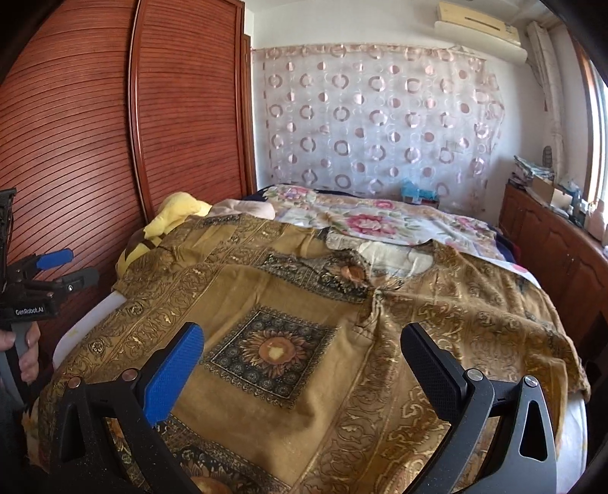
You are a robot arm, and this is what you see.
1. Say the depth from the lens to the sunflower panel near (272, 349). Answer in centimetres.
19.3 cm.
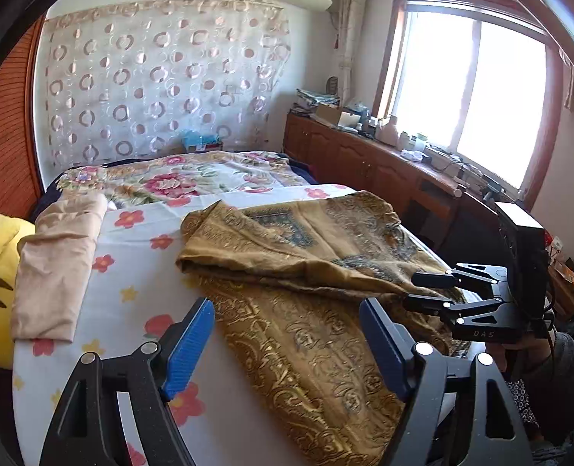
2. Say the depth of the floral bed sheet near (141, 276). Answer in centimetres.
23.1 cm.
